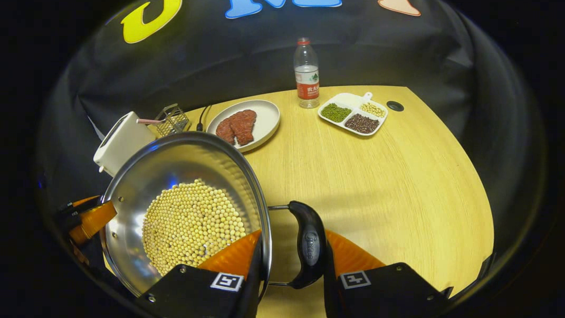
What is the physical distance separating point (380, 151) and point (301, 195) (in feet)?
0.651

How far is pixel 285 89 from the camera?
0.548 metres

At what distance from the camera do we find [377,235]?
8.46 inches

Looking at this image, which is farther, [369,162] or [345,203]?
[369,162]

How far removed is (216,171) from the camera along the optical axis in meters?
0.202

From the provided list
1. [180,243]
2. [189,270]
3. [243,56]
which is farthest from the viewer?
[243,56]

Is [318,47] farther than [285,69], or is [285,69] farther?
[285,69]

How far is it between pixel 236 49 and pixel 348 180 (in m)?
0.514

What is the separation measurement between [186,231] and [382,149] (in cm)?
39.0

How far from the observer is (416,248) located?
6.81 inches

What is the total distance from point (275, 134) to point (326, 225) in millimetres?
269

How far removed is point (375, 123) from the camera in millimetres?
353

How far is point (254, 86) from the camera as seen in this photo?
1.757ft

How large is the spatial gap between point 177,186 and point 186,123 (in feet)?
1.217

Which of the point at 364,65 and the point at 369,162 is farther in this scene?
the point at 364,65

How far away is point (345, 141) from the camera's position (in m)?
0.356

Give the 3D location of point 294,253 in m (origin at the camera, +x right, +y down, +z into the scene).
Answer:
(0.018, 0.166, 0.225)

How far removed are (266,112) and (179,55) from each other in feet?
1.264

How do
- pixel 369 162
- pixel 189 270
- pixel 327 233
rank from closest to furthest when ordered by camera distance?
pixel 189 270
pixel 327 233
pixel 369 162

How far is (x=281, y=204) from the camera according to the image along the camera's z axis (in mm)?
292

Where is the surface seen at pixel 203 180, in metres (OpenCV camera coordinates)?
(-0.109, 0.034, 0.215)

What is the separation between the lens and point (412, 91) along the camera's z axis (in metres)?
0.462

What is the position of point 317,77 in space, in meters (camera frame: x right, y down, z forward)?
(0.087, -0.236, 0.379)
